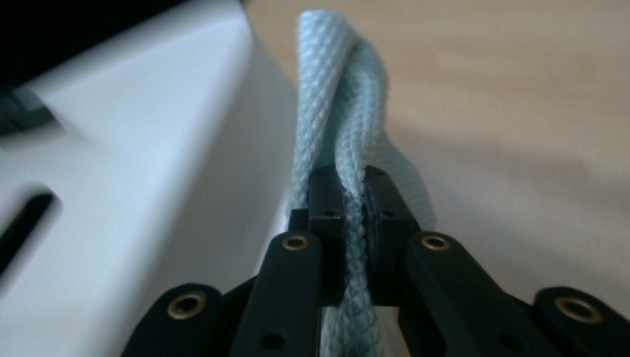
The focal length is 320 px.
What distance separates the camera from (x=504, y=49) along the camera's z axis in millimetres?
242

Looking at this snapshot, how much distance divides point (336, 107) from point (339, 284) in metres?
0.061

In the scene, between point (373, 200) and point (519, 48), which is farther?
point (519, 48)

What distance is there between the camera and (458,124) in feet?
0.745

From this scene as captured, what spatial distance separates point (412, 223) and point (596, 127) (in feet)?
0.579

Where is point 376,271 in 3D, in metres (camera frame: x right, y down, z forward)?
(0.015, 0.022, 0.076)

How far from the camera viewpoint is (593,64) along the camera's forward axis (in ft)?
0.659

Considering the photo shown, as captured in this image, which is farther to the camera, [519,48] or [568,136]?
[519,48]

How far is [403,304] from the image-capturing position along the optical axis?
0.076 metres

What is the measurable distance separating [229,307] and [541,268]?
0.161 m

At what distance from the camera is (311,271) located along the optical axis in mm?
61

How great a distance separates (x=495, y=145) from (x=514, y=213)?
0.049m

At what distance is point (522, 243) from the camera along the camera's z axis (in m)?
0.168

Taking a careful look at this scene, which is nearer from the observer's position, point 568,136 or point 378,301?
point 378,301

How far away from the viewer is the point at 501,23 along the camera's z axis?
25.9cm

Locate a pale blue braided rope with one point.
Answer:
(342, 112)

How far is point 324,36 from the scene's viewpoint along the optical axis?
4.03 inches

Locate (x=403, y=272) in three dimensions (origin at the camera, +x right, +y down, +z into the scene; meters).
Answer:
(0.021, 0.022, 0.074)

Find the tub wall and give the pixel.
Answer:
(150,170)
